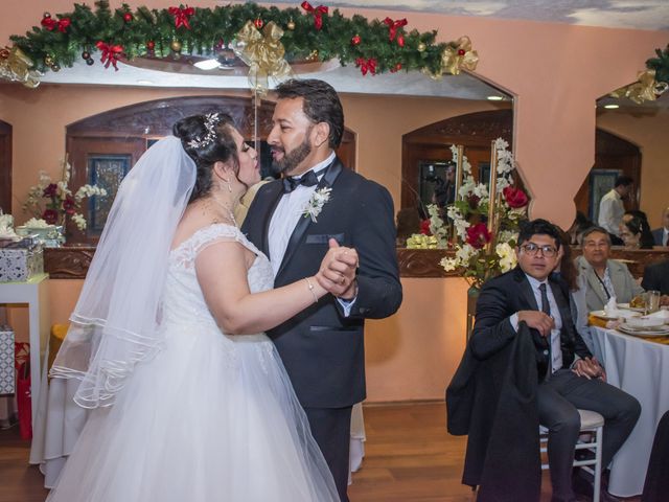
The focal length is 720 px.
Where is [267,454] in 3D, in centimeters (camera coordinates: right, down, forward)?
(-18, 54, 191)

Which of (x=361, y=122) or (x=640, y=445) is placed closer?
(x=640, y=445)

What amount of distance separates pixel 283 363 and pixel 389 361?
9.84 feet

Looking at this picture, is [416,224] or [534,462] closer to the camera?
[534,462]

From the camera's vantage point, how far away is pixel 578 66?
5059 millimetres

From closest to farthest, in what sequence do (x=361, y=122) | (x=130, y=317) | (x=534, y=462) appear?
(x=130, y=317), (x=534, y=462), (x=361, y=122)

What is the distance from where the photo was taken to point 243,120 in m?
4.71

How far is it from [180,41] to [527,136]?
7.97 ft

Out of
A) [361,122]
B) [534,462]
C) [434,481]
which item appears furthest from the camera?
[361,122]

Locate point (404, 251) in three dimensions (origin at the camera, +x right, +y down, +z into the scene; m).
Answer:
(0.48, 0.00, 4.95)

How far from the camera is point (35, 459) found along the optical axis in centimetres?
367

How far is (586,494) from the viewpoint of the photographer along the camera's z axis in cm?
346

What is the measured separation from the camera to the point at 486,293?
11.1 feet

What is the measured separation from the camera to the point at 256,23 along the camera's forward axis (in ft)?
13.9

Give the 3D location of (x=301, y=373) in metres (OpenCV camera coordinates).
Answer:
(-0.10, 0.36, 2.11)

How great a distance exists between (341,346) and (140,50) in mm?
2818

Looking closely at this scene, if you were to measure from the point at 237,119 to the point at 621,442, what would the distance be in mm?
2968

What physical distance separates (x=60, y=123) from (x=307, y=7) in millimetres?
1740

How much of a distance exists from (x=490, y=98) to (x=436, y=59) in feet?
1.91

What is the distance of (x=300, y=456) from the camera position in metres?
1.98

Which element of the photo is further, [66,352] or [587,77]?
[587,77]

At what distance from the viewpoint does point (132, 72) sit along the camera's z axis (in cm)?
453

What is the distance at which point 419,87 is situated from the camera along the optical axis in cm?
490
